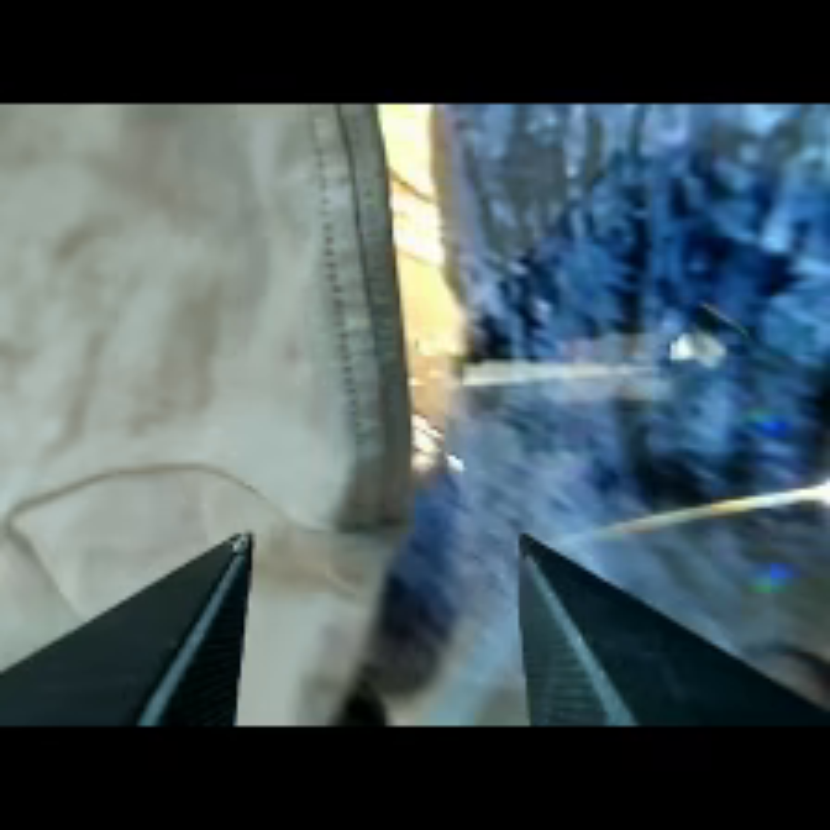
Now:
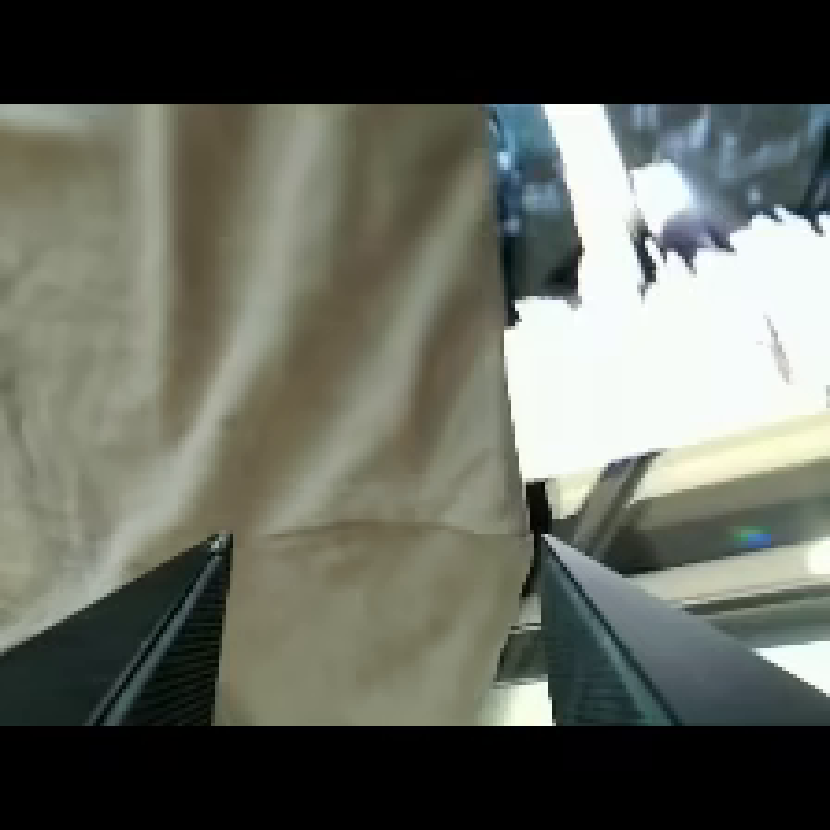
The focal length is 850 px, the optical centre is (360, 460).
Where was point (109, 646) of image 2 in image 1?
on the gripper
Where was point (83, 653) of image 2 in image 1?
on the gripper
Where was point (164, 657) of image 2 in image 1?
on the gripper
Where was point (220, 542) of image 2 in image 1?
on the gripper
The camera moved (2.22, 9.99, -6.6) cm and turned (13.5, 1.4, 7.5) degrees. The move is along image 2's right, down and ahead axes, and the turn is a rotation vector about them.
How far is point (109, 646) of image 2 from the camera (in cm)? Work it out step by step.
Same point in image 1: it moves with the camera, so can't triangulate
Depth by eye ≈ 11.6 cm
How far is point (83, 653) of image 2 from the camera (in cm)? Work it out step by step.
Same point in image 1: it moves with the camera, so can't triangulate
Depth by eye ≈ 11.3 cm
